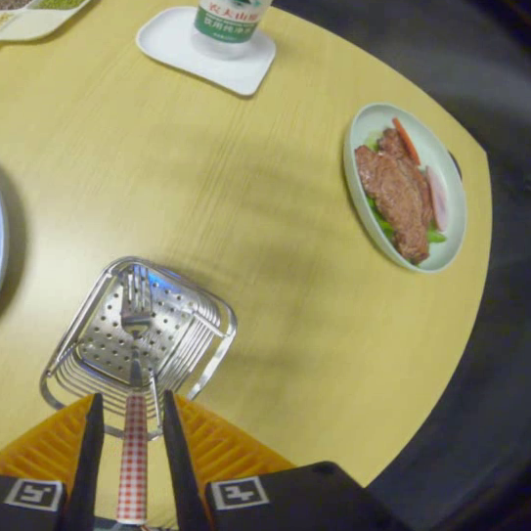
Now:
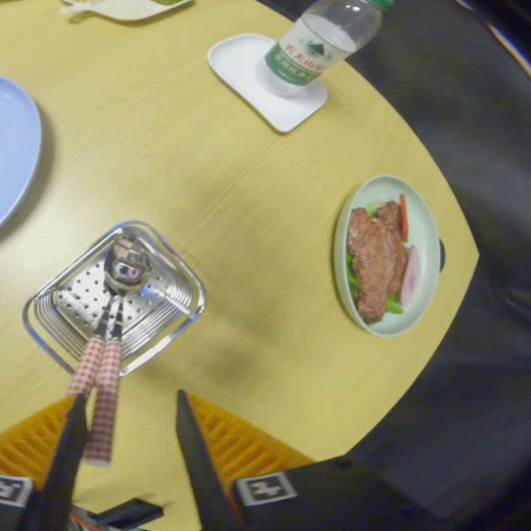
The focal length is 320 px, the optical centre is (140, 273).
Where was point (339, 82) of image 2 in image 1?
[279, 27]
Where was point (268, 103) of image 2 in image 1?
[220, 70]
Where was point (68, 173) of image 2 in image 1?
[45, 216]
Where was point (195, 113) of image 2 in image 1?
[147, 107]
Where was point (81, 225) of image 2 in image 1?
[78, 267]
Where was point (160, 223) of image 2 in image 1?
[160, 235]
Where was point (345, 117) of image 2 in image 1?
[303, 60]
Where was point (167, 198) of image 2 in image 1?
[159, 206]
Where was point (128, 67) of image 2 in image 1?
[56, 84]
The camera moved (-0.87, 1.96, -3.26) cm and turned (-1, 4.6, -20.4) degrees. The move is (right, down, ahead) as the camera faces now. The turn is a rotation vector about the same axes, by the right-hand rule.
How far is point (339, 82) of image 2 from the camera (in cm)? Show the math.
In image 1: (279, 27)
Lens distortion: too large to triangulate
Estimated depth ≈ 29.7 cm
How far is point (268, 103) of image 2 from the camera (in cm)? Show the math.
In image 1: (220, 70)
Lens distortion: too large to triangulate
Estimated depth ≈ 29.1 cm
